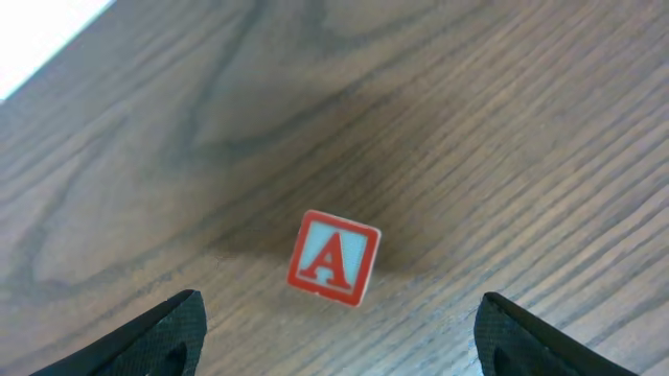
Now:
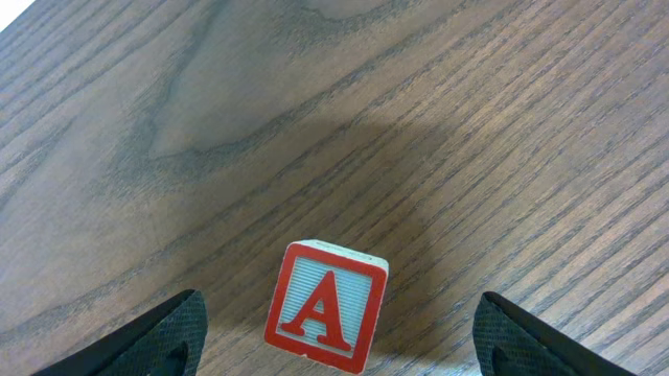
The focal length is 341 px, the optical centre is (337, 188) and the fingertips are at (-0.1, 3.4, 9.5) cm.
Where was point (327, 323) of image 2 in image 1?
[334, 269]
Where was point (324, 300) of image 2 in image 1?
[332, 253]
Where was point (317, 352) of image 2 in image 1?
[326, 290]
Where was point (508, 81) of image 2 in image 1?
[478, 92]
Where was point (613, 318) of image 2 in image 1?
[551, 275]
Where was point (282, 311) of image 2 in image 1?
[301, 261]
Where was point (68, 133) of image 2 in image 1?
[123, 127]
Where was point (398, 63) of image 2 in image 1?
[393, 74]
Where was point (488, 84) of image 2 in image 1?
[463, 93]
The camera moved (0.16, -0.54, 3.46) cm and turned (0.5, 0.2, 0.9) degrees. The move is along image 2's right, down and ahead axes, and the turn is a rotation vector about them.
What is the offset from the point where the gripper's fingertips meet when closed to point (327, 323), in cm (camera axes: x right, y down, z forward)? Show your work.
Same point in image 1: (334, 269)
Lens distortion: small
Without the rotation = (334, 269) rotated by (-0.5, -0.2, -0.9) degrees = (334, 272)
Disparity in y = 272 − 323 = -51 px
Pixels from centre = 272 − 188 = 84 px
Depth = (focal length × move down − pixels from centre × move ahead) ÷ disparity = (341 × (-0.54) − 84 × 3.46) ÷ (-51) = (-184.14 − 290.64) ÷ (-51) = -474.78 ÷ (-51) = 9.3 cm
Right of the camera = (x − centre x) × depth ÷ focal length = (327 − 337) × 9.3 ÷ 341 = -0.3 cm
Down from the camera = (y − centre y) × depth ÷ focal length = (323 − 188) × 9.3 ÷ 341 = 3.7 cm
Offset = (right, down, depth) − fingertips = (-0.3, 3.7, 9.3) − (-0.1, 3.4, 9.5) = (-0.2, 0.3, -0.2) cm
Would the fingertips close on that exact spot? yes
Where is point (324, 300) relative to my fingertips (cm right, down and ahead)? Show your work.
Same point in image 1: (332, 253)
Lens distortion: small
Without the rotation = (332, 253) rotated by (-0.5, -0.2, -0.9) degrees = (332, 256)
Disparity in y = 256 − 300 = -44 px
Pixels from centre = 256 − 188 = 68 px
Depth = (focal length × move down − pixels from centre × move ahead) ÷ disparity = (341 × (-0.54) − 68 × 3.46) ÷ (-44) = (-184.14 − 235.28) ÷ (-44) = -419.42 ÷ (-44) = 9.5 cm
Right of the camera = (x − centre x) × depth ÷ focal length = (324 − 337) × 9.5 ÷ 341 = -0.4 cm
Down from the camera = (y − centre y) × depth ÷ focal length = (300 − 188) × 9.5 ÷ 341 = 3.1 cm
Offset = (right, down, depth) − fingertips = (-0.4, 3.1, 9.5) − (-0.1, 3.4, 9.5) = (-0.3, -0.3, 0.0) cm
Would the fingertips close on that exact spot? yes
